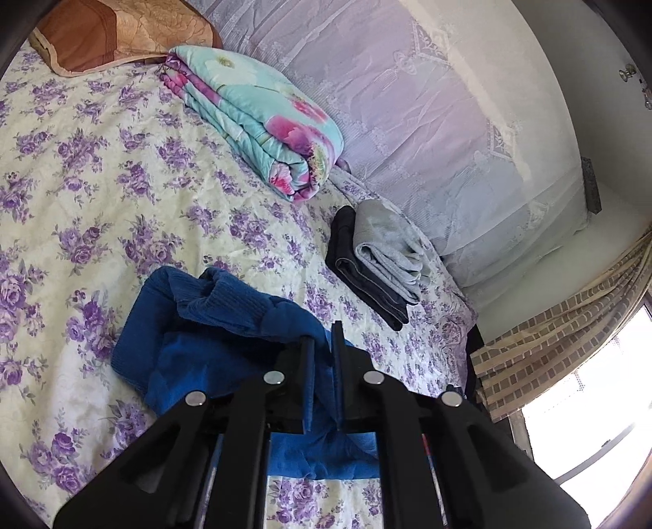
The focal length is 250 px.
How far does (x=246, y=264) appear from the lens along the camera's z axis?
0.29 metres

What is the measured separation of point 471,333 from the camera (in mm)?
1051

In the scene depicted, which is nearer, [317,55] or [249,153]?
[249,153]

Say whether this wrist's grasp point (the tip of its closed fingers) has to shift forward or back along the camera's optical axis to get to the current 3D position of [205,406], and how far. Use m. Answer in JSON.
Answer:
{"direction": "back", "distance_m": 0.070}

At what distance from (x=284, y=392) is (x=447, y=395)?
0.05 m

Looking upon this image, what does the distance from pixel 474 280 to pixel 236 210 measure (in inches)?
43.41

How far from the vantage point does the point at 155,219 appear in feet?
0.71

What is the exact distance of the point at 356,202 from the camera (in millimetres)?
785

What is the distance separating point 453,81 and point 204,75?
2.527 feet

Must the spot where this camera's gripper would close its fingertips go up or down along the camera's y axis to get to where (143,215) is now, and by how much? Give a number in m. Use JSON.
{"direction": "up", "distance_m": 0.088}

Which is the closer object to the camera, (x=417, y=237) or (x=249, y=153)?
(x=249, y=153)

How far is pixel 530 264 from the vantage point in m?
0.98

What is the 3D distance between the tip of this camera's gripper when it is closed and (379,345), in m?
0.40

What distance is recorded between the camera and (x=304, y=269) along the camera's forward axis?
1.342ft

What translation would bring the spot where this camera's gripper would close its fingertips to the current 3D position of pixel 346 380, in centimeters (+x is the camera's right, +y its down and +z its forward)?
(0.8, 0.3, -5.2)

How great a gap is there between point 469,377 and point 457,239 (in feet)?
2.01

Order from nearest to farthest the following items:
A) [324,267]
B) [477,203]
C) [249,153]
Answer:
1. [249,153]
2. [324,267]
3. [477,203]

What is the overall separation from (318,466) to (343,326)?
253 millimetres

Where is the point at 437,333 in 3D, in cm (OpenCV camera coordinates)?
(45.9, 26.2, 89.9)

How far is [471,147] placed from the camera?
719 mm

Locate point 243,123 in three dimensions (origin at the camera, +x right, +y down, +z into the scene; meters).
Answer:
(-0.147, -0.269, 0.391)

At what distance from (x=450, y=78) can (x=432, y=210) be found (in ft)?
1.68

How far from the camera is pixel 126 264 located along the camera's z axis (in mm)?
167

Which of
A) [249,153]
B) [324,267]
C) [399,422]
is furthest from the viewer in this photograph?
[324,267]

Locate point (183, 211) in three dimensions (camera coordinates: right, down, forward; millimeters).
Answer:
(-159, -65, 250)

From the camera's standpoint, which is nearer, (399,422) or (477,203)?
(399,422)

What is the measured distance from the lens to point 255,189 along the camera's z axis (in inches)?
15.86
